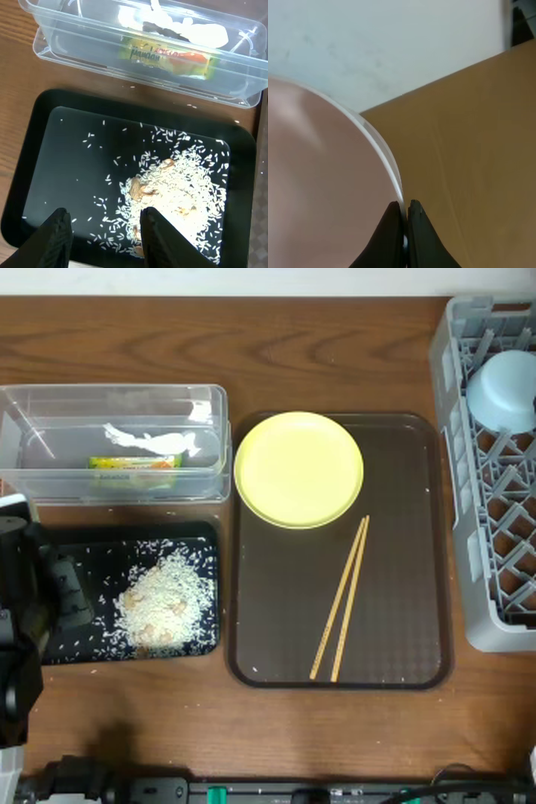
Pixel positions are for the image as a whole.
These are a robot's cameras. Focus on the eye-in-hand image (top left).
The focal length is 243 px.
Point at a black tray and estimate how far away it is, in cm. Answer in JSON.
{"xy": [34, 185], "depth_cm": 30.9}
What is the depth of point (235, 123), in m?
0.330
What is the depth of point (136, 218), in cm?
30.0
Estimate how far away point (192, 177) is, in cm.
31.3
